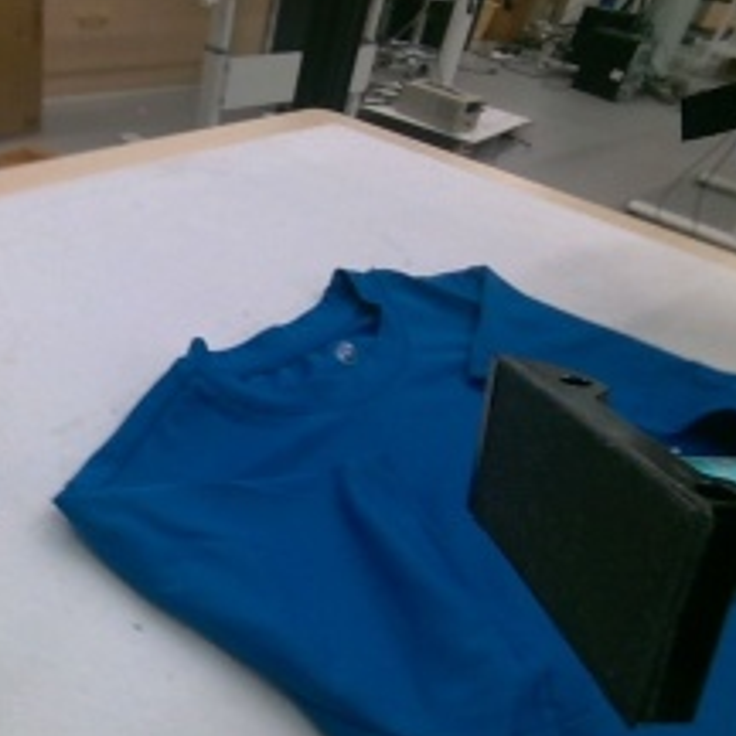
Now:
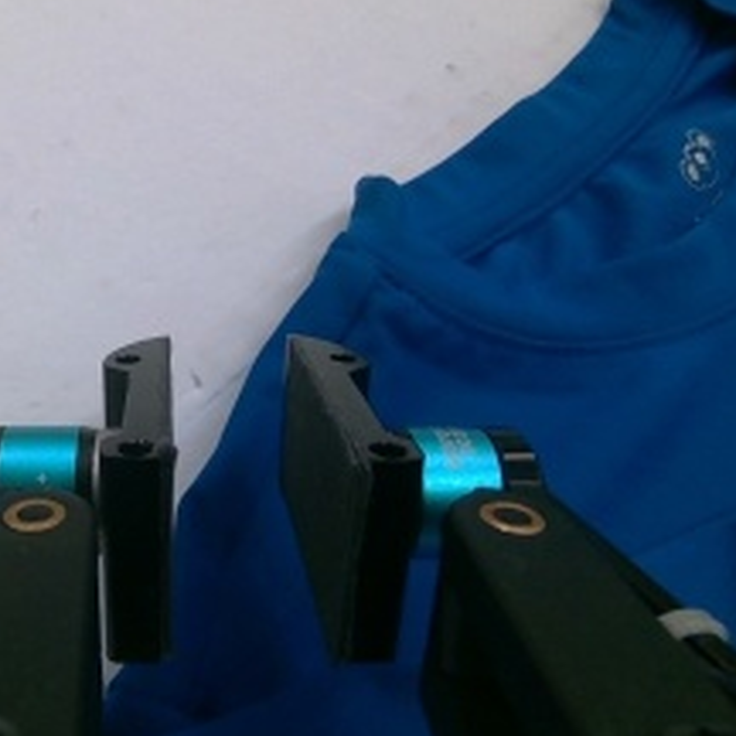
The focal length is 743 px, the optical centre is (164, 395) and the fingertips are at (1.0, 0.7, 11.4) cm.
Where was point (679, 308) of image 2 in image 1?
[328, 402]
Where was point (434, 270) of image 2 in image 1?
[220, 375]
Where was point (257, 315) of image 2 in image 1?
[139, 391]
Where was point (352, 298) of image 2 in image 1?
[180, 379]
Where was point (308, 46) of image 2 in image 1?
[178, 297]
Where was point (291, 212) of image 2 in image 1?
[162, 358]
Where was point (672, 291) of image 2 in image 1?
[324, 394]
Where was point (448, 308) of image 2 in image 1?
[223, 389]
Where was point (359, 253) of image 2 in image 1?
[185, 363]
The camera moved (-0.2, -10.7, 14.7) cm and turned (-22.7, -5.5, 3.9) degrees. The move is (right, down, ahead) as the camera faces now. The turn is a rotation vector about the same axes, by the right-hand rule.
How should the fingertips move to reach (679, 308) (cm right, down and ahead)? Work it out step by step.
In image 1: (328, 402)
Lens distortion: small
With the camera's turn undone = (328, 402) rotated by (22.7, 5.5, -3.9) degrees = (412, 72)
Parallax in x = 412 − 679 = -267 px
Pixels from centre = 412 − 164 = 248 px
Depth = (focal length × move right − pixels from centre × move ahead) ÷ parallax = (743 × (-0.2) − 248 × 14.7) ÷ (-267) = (-148.6 − 3645.6) ÷ (-267) = -3794.2 ÷ (-267) = 14.2 cm
Right of the camera ≈ 10.0 cm
Down from the camera ≈ -1.7 cm
Offset = (right, down, depth) − fingertips = (10.0, -1.7, 14.2) − (1.0, 0.7, 11.4) = (9.0, -2.4, 2.8) cm
If I closed now, would that point be between the fingertips? no
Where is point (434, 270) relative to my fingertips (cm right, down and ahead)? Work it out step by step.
In image 1: (220, 375)
Lens distortion: small
With the camera's turn undone = (220, 375) rotated by (22.7, 5.5, -3.9) degrees = (290, 51)
Parallax in y = 51 − 270 = -219 px
Pixels from centre = 51 − 395 = -344 px
Depth = (focal length × move down − pixels from centre × move ahead) ÷ parallax = (743 × (-10.7) − (-344) × 14.7) ÷ (-219) = (-7950.1 − (-5056.8)) ÷ (-219) = -2893.3 ÷ (-219) = 13.2 cm
Right of the camera = (x − centre x) × depth ÷ focal length = (434 − 164) × 13.2 ÷ 743 = 4.8 cm
Down from the camera = (y − centre y) × depth ÷ focal length = (270 − 395) × 13.2 ÷ 743 = -2.2 cm
Offset = (right, down, depth) − fingertips = (4.8, -2.2, 13.2) − (1.0, 0.7, 11.4) = (3.8, -2.9, 1.8) cm
If I closed now, would that point be between the fingertips? no
